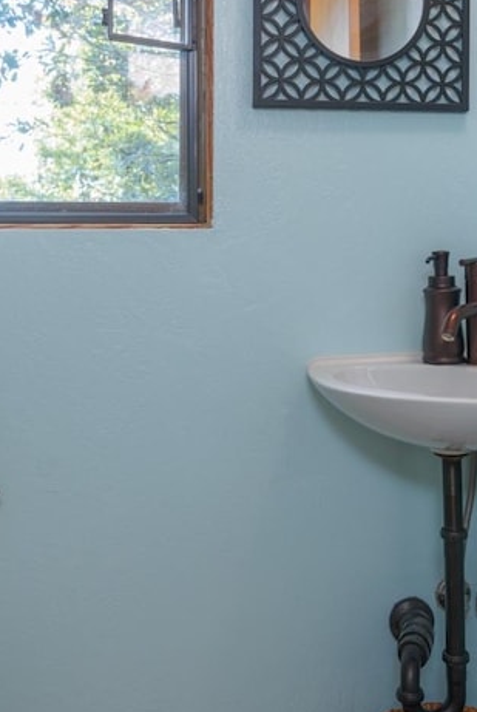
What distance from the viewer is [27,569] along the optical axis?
1.73m

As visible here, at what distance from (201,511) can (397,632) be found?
0.45m

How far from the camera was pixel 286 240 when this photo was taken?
1.70 m

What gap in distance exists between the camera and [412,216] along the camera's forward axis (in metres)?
1.73

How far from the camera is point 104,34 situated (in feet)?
5.62

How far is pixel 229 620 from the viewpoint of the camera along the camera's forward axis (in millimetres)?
1776

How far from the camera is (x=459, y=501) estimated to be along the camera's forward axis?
5.39 feet

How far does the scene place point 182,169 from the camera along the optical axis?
1750mm

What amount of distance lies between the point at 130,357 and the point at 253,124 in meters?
0.51

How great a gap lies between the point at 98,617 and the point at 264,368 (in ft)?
1.89

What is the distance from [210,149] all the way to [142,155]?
15 cm

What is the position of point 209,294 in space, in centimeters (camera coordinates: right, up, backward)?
(-6, 12, -170)

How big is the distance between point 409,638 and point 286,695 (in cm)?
29

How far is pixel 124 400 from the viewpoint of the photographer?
5.62 ft

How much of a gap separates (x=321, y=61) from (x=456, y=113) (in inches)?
11.6

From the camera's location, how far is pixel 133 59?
172 centimetres

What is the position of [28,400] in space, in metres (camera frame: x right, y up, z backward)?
(-0.40, -0.08, -1.70)

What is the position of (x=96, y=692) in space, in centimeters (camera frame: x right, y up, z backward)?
(-27, -64, -177)
